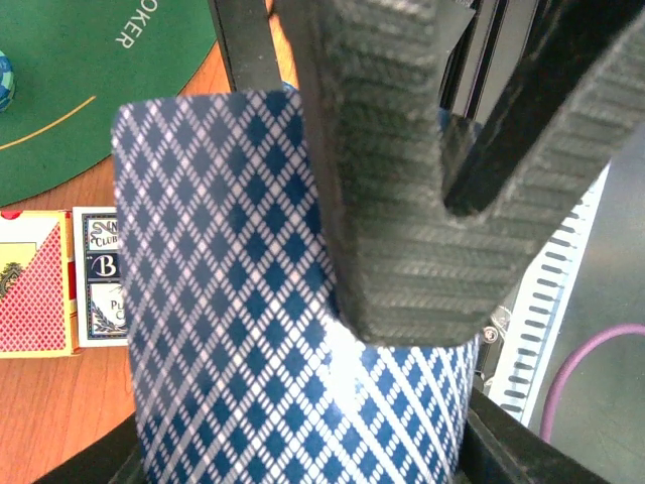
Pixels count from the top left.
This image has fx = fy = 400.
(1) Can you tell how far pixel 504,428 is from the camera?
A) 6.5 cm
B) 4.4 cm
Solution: A)
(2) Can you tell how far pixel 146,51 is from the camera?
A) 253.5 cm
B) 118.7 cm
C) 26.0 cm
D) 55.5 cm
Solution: C)
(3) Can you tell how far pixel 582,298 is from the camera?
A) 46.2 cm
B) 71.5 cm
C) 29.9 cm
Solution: C)
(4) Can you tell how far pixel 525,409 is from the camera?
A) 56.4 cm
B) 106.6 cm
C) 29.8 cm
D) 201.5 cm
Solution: C)
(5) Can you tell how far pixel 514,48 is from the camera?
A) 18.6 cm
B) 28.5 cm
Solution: B)
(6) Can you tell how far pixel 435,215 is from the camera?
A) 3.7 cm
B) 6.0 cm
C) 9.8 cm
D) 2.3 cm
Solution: A)
